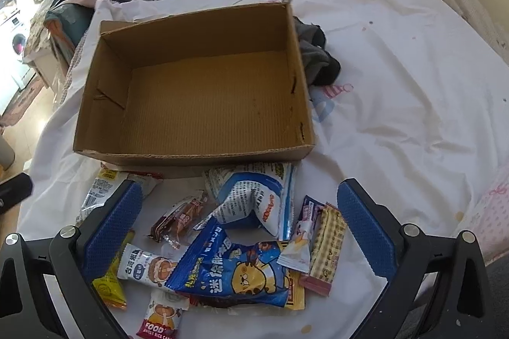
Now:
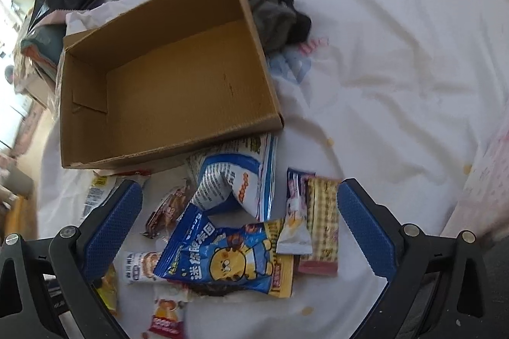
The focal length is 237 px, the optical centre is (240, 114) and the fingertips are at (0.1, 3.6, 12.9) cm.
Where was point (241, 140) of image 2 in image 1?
[266, 164]
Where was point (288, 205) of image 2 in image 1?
[298, 226]
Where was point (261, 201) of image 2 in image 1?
[281, 223]
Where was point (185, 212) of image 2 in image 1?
[206, 224]
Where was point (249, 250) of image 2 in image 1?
[266, 266]
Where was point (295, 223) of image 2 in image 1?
[301, 241]
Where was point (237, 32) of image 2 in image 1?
[274, 62]
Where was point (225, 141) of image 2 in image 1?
[251, 162]
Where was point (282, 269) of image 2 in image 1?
[293, 284]
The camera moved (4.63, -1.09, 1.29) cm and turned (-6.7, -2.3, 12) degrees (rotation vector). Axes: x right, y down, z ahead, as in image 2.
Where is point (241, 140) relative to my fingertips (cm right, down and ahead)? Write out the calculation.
Same point in image 1: (266, 164)
Lens distortion: small
With the camera's turn undone = (266, 164) rotated by (6.7, 2.3, -12) degrees = (282, 129)
Parallax in x = 282 − 241 = 41 px
Pixels from centre = 282 − 240 = 42 px
Depth = (focal length × move right − pixels from centre × move ahead) / parallax = (237 × 4.63 − 42 × 1.29) / 41 = (1097.31 − 54.18) / 41 = 1043.13 / 41 = 25.4 cm
Right of the camera = (x − centre x) × depth / focal length = (241 − 240) × 25.4 / 237 = 0.1 cm
Down from the camera = (y − centre y) × depth / focal length = (140 − 114) × 25.4 / 237 = 2.8 cm
Offset = (right, down, depth) − fingertips = (0.1, 2.8, 25.4) − (0.1, 3.6, 12.9) = (0.0, -0.8, 12.5) cm
If I closed now, would that point be between the fingertips? no
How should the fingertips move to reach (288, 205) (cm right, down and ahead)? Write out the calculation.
Same point in image 1: (298, 226)
Lens distortion: too large to triangulate
Depth by eye ≈ 20.2 cm
Right of the camera ≈ 4.4 cm
Down from the camera ≈ 8.4 cm
Offset = (right, down, depth) − fingertips = (4.4, 8.4, 20.2) − (0.1, 3.6, 12.9) = (4.3, 4.8, 7.3) cm
If I closed now, would that point be between the fingertips? no
